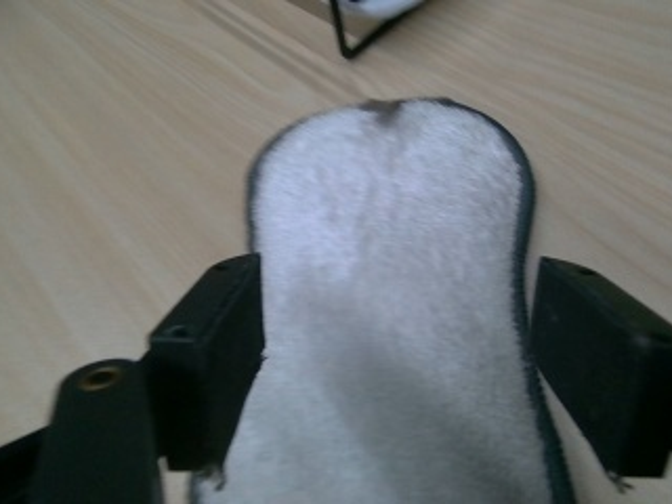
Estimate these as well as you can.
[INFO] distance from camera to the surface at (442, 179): 166 mm.
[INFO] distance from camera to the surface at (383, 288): 152 mm.
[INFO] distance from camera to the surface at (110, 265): 178 mm.
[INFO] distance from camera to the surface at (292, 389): 143 mm.
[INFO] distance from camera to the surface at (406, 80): 191 mm.
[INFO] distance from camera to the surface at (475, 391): 133 mm.
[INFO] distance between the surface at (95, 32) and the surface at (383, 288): 217 mm.
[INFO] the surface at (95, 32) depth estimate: 248 mm.
